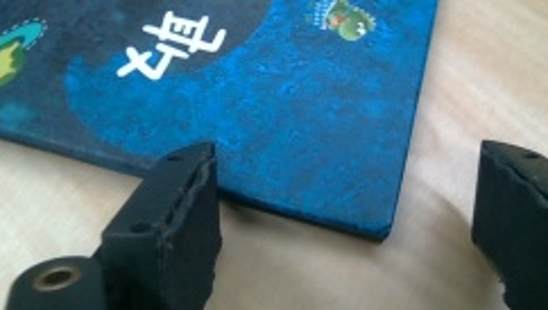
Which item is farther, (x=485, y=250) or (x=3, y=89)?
(x=3, y=89)

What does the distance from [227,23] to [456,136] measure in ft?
0.213

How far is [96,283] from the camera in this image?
0.063 metres

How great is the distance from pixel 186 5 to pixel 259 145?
5.1 centimetres

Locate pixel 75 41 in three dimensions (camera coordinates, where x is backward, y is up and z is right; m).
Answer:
(-0.124, 0.028, -0.049)

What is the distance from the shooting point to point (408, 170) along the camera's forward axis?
4.56 inches

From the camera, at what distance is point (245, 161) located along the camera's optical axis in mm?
101

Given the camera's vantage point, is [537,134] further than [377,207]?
Yes

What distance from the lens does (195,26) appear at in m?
0.125

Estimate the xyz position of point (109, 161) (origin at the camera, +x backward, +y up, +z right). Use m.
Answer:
(-0.105, -0.001, -0.034)

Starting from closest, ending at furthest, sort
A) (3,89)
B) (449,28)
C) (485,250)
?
(485,250)
(3,89)
(449,28)

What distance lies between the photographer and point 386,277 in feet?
0.359

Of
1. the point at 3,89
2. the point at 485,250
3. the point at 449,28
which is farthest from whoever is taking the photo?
the point at 449,28

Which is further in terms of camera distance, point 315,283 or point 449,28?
point 449,28

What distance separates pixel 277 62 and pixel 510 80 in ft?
0.213

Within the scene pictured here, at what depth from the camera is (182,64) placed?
0.118m

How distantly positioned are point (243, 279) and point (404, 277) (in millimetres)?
36

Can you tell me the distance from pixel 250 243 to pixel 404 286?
0.117ft

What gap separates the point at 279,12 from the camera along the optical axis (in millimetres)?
126

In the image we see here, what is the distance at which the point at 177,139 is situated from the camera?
0.105m

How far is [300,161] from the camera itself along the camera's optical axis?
0.100 m

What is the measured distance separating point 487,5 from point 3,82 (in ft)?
0.429

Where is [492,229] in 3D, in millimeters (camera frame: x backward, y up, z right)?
(-85, -13, 39)
